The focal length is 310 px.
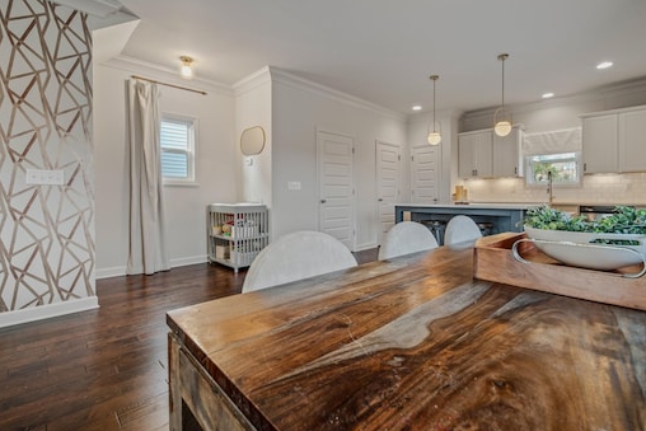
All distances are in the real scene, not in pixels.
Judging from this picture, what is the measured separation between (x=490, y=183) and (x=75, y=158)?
6.05 meters

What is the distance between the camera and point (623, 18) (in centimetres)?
262

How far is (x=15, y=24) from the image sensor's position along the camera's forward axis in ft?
8.45

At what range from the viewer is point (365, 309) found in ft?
2.34

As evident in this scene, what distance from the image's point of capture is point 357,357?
506mm

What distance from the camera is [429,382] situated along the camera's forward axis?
0.42 metres

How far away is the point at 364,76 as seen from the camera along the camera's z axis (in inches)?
169

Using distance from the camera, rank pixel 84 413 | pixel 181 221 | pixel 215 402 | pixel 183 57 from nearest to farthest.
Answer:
1. pixel 215 402
2. pixel 84 413
3. pixel 183 57
4. pixel 181 221

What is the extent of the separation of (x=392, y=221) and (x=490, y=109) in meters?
2.85

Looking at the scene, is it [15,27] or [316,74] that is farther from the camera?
[316,74]

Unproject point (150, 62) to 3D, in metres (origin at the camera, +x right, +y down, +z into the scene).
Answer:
(-2.13, -1.93, 4.06)

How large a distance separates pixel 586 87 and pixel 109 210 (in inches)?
270

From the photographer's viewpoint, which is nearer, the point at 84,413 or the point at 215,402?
the point at 215,402

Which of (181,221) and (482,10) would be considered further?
(181,221)

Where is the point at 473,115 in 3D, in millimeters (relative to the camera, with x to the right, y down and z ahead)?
(3014, -1999, 5832)

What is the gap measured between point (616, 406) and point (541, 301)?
401mm

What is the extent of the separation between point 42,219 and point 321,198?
304cm

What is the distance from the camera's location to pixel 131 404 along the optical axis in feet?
5.33

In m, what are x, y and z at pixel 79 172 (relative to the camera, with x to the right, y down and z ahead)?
(-2.06, -0.38, 2.89)

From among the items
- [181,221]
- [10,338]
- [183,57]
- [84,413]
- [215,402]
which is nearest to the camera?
[215,402]

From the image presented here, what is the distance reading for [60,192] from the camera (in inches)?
111

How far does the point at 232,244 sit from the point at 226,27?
2.46 metres

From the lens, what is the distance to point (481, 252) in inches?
35.6
